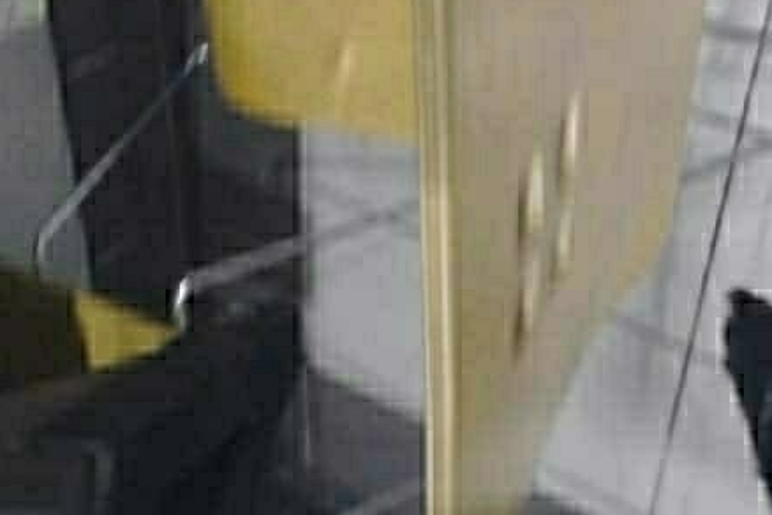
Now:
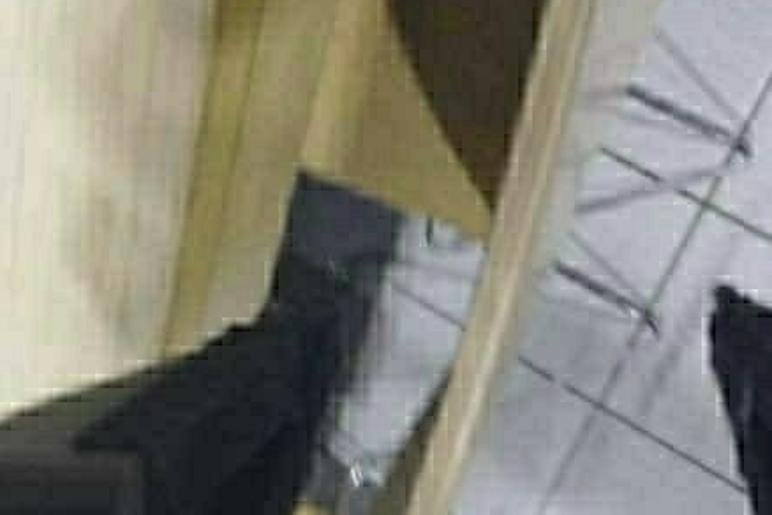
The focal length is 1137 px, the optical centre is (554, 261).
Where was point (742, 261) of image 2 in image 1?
out of view
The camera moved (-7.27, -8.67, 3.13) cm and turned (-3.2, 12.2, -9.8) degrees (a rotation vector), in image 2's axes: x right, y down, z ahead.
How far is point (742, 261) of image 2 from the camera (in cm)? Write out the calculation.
Match in image 1: out of view, so can't triangulate
Estimated depth ≈ 108.5 cm
